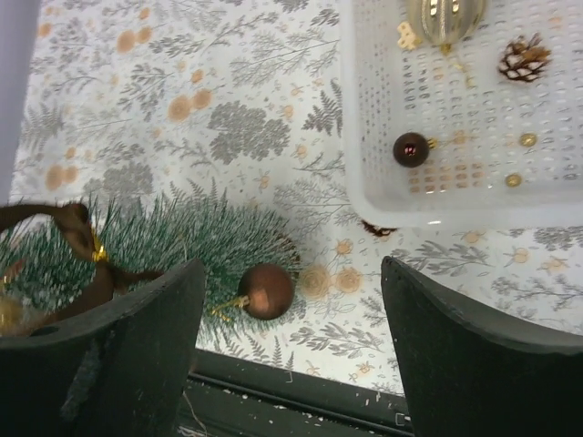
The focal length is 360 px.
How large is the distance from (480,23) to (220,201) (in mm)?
371

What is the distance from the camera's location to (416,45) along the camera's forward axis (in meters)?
0.405

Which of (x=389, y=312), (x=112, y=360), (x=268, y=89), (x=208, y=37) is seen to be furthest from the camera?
(x=208, y=37)

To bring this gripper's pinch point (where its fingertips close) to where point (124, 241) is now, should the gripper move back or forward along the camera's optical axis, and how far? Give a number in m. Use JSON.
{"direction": "forward", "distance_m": 0.094}

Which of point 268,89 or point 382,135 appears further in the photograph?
point 268,89

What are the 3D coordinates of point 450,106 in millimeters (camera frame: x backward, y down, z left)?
(-385, -127, -169)

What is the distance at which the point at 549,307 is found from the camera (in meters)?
0.337

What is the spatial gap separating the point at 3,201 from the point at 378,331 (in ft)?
2.361

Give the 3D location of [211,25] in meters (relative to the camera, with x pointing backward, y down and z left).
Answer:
(-0.526, -0.293, 0.124)

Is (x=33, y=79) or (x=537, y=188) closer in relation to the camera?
(x=537, y=188)

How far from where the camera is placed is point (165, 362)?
10.5cm

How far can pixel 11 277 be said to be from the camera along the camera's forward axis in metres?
0.230

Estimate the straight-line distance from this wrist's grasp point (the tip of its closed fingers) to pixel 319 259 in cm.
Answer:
28.0

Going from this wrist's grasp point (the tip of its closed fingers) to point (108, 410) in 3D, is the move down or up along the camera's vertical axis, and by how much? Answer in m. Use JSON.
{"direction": "down", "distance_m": 0.020}

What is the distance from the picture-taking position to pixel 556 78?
0.352 m

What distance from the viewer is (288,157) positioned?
456 mm

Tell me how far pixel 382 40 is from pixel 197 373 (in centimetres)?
47.3

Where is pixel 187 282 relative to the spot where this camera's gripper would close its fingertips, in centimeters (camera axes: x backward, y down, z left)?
(2.3, 0.2, 3.6)

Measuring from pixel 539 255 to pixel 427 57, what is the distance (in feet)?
0.794

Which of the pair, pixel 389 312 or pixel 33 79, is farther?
pixel 33 79

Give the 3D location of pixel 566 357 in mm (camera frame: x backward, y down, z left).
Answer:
(-48, 18, -37)

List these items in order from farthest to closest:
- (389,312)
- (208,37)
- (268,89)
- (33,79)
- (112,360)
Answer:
1. (33,79)
2. (208,37)
3. (268,89)
4. (389,312)
5. (112,360)

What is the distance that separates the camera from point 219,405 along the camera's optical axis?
1.487 ft

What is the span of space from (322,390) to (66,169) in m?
0.550

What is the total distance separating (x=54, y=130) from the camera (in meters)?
0.634

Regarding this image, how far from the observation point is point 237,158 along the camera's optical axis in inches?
19.05

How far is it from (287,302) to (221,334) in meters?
0.209
